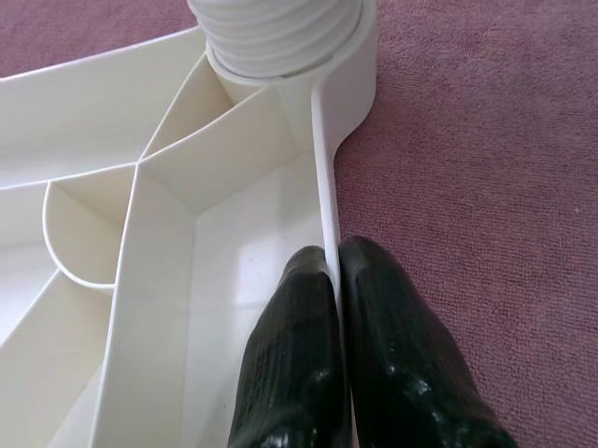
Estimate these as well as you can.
the spot at (504, 35) depth (from camera) (centimeters):
16
the spot at (461, 141) depth (from camera) (centimeters):
14
the spot at (70, 271) depth (from camera) (centimeters):
13
the spot at (391, 164) depth (from camera) (centimeters):
14
